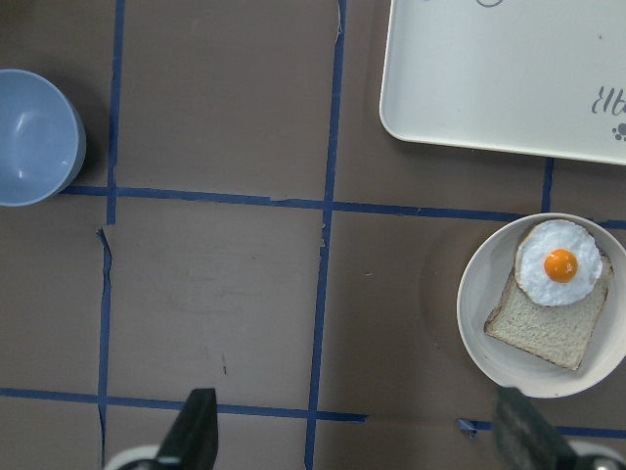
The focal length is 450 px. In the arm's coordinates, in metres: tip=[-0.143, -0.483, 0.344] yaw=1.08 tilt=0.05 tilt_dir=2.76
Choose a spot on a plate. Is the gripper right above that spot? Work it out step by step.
Plate: pixel (510, 366)
Spot straight below the gripper: (329, 271)
Offset right in the picture: about 0.200 m
Offset up in the picture: about -0.106 m
Picture right, in the arm's axes = (cos(yaw), sin(yaw)) = (cos(1.08), sin(1.08)) = (0.471, 0.882)
Picture up, in the arm's axes = (-sin(yaw), cos(yaw)) = (-0.882, 0.471)
Move = offset right * picture right + offset up * picture up = 0.200 * (0.471, 0.882) + (-0.106) * (-0.882, 0.471) = (0.188, 0.126) m
New position = tip + move = (-0.143, -0.483) + (0.188, 0.126) = (0.045, -0.357) m
Distance to move = sqrt(0.188^2 + 0.126^2) = 0.226 m
Lined up (within 0.02 m)? 0.226 >= 0.02, so no
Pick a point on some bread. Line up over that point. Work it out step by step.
Bread: pixel (555, 333)
Spot straight below the gripper: (329, 271)
Offset right in the picture: about 0.244 m
Offset up in the picture: about -0.066 m
Picture right, in the arm's axes = (cos(yaw), sin(yaw)) = (cos(1.08), sin(1.08)) = (0.471, 0.882)
Picture up, in the arm's axes = (-sin(yaw), cos(yaw)) = (-0.882, 0.471)
Move = offset right * picture right + offset up * picture up = 0.244 * (0.471, 0.882) + (-0.066) * (-0.882, 0.471) = (0.173, 0.184) m
New position = tip + move = (-0.143, -0.483) + (0.173, 0.184) = (0.030, -0.299) m
Distance to move = sqrt(0.173^2 + 0.184^2) = 0.253 m
Lined up before moving (within 0.02 m)? 0.253 >= 0.02, so no
